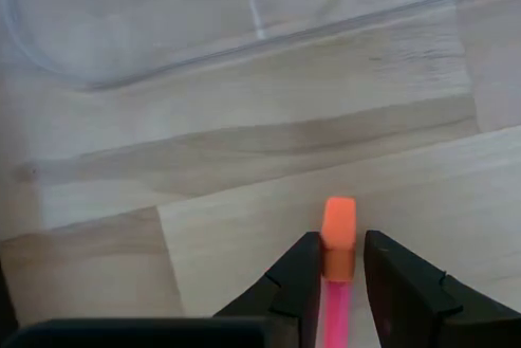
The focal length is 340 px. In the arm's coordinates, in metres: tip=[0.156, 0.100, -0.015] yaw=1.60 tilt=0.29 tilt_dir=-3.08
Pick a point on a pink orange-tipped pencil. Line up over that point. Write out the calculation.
Pink orange-tipped pencil: at (336, 260)
Spot straight below the gripper: (340, 250)
Error right in the image ≈ -0.002 m
Error up in the image ≈ -0.001 m
Image right, in the arm's axes = (cos(yaw), sin(yaw)) = (cos(1.60), sin(1.60)) = (-0.029, 1.000)
Image up, in the arm's axes = (-sin(yaw), cos(yaw)) = (-1.000, -0.029)
Move = error right × image right + error up × image up = -0.002 × (-0.029, 1.000) + (-0.001) × (-1.000, -0.029) = (0.001, -0.002) m
Target = tip + move = (0.156, 0.100) + (0.001, -0.002) = (0.157, 0.098) m
Distance to move = √(0.001² + (-0.002)²) = 0.002 m
Lined up before moving (within 0.02 m)? 0.002 < 0.02, so yes
